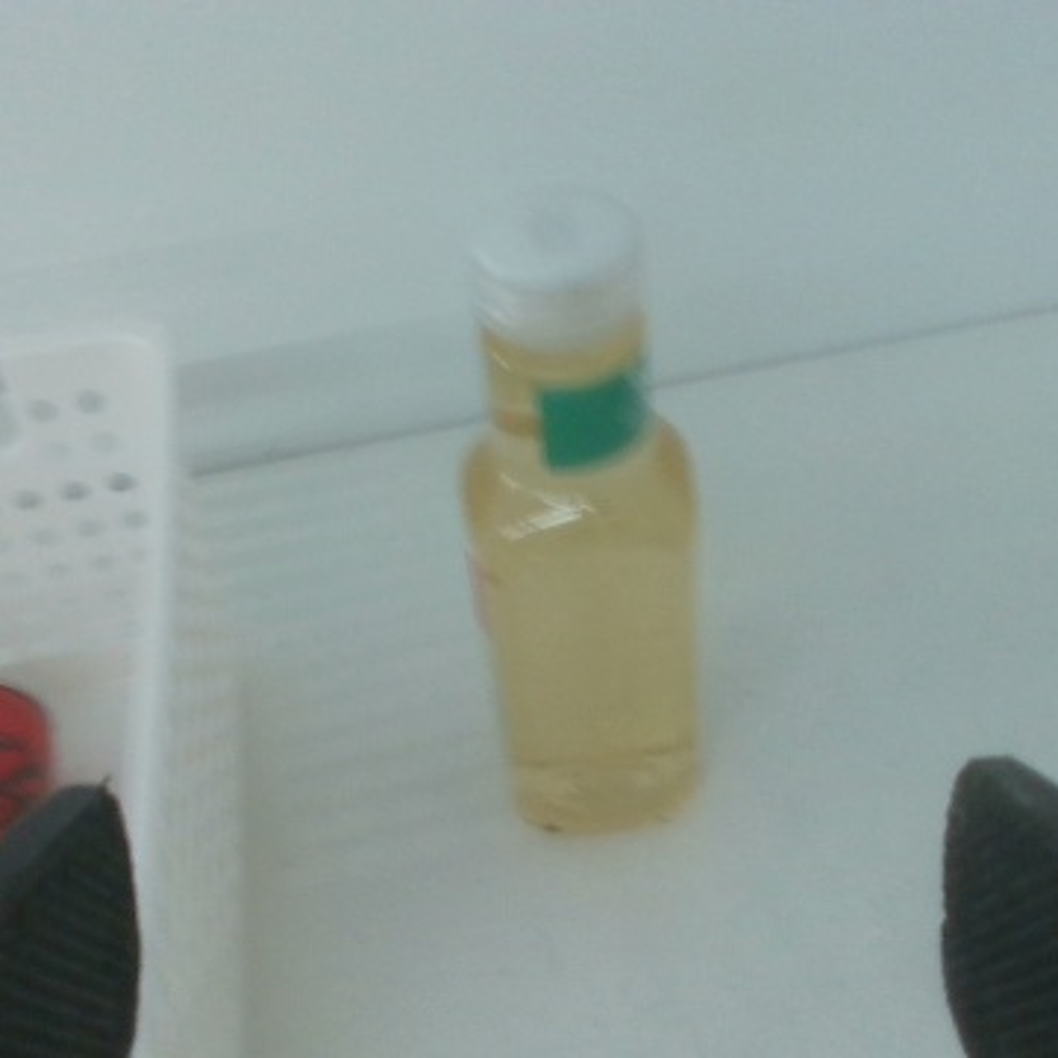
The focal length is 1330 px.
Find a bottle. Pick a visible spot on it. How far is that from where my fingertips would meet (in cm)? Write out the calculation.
Where the fingertips would meet: at (540, 876), depth ≈ 11.9 cm
Bottle: at (577, 471), depth ≈ 31.8 cm
Ahead = object depth - fingertip depth = 31.8 - 11.9 = 19.9 cm
Right of the fingertips ≈ 1.6 cm
Down from the fingertips ≈ -4.5 cm
Total distance = √(ahead² + right² + down²) = √(19.9² + 1.6² + (-4.5)²) = 20.5 cm
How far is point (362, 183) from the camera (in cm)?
49.2
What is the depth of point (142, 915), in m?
0.274
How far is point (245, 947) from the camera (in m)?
0.413
